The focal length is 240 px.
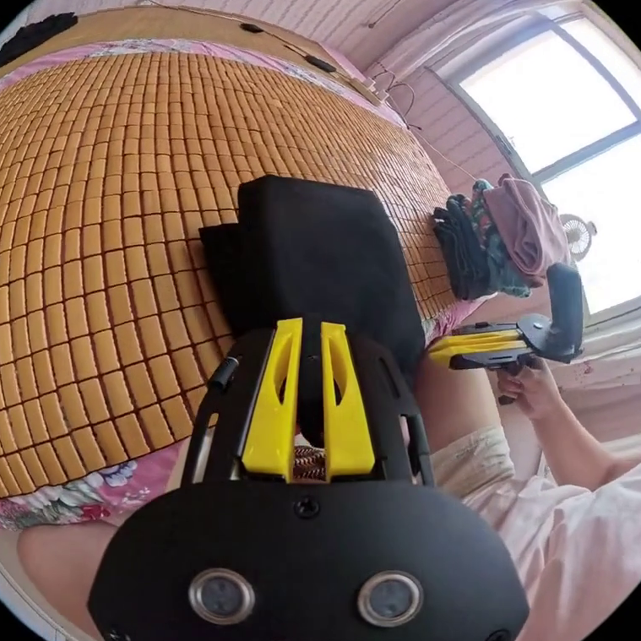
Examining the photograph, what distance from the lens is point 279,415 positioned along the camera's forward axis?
7.3 centimetres

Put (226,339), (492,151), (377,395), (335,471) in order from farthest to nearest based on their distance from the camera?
(492,151)
(226,339)
(377,395)
(335,471)

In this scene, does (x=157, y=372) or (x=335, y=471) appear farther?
(x=157, y=372)

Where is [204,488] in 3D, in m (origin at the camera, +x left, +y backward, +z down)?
(0.029, -0.047, 0.042)

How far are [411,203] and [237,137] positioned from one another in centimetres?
50.5

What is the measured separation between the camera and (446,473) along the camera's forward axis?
27.7 centimetres

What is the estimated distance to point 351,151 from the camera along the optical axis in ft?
1.748

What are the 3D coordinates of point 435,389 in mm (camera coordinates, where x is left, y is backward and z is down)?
(-214, -402, 129)

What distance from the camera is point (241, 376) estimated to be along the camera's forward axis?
0.278 ft

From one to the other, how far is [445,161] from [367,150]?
121.0 cm

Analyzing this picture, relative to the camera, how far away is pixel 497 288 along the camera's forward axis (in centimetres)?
56.5

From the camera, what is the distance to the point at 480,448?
0.932 ft

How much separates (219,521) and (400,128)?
137.2 centimetres

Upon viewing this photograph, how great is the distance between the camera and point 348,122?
59.3cm

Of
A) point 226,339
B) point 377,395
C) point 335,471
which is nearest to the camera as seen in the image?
point 335,471

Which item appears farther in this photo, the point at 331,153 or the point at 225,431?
the point at 331,153

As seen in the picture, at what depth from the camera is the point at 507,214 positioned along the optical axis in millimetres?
453

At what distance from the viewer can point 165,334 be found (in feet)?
0.681

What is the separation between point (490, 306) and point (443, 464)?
5.076ft

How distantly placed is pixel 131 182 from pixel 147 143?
3.59 inches

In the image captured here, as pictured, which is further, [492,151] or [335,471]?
[492,151]

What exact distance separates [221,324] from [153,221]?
0.153 m

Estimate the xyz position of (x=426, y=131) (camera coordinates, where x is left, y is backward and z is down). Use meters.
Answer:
(-0.796, -1.318, -1.397)
